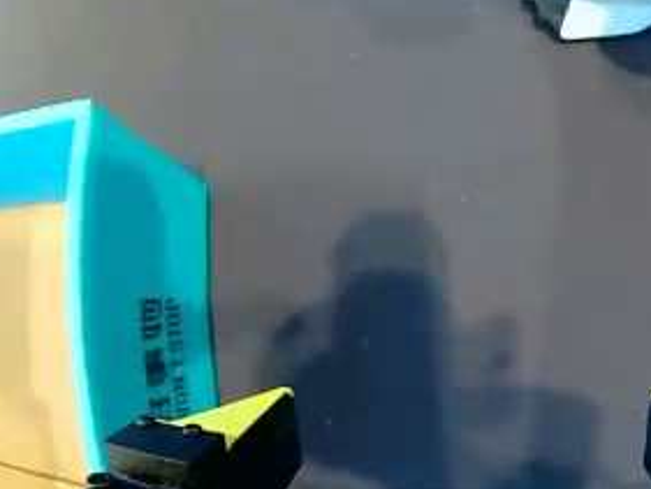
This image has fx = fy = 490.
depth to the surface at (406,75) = 315 mm
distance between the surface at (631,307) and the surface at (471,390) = 121 mm
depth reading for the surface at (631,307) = 275 mm
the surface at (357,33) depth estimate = 324 mm
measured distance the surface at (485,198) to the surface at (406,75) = 100 mm
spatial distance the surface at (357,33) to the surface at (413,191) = 121 mm
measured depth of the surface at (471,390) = 286 mm
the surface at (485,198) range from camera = 298 mm
